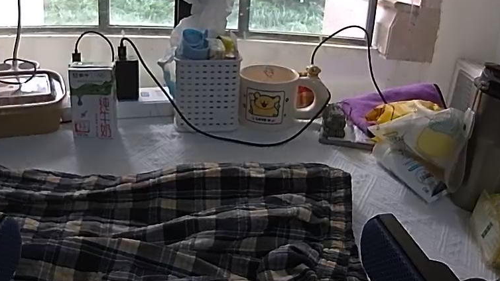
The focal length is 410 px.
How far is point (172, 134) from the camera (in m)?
0.613
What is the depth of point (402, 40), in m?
2.036
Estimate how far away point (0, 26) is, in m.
2.160
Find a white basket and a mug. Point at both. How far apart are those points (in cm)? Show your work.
White basket: at (207, 85), depth ≈ 58.9 cm
Mug: at (266, 87), depth ≈ 59.5 cm
Difference in the image plane ≈ 8.8 cm
Depth difference = 59.5 - 58.9 = 0.6 cm
Straight-line distance = sqrt(difference in the image plane^2 + depth difference^2) = sqrt(8.8^2 + 0.6^2) = 8.8 cm
